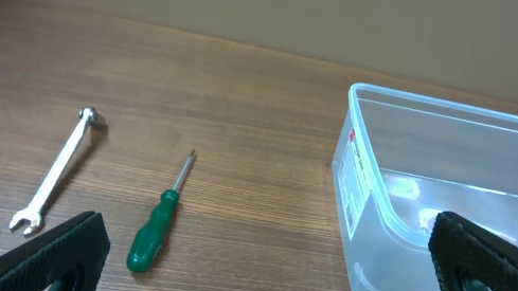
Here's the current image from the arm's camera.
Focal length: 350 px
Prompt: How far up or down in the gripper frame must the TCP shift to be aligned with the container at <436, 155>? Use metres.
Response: 0.141 down

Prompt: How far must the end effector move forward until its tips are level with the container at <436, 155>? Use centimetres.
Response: 24.5

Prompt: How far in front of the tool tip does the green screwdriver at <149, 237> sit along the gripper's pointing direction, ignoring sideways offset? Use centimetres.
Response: 11.1

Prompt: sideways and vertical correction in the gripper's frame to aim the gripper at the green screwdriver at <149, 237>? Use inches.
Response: 3.5 left, 4.9 down

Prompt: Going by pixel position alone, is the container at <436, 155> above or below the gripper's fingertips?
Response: above

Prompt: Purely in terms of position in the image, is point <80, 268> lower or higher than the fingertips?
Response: lower

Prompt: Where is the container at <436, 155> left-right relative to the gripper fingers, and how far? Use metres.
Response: 0.182 right

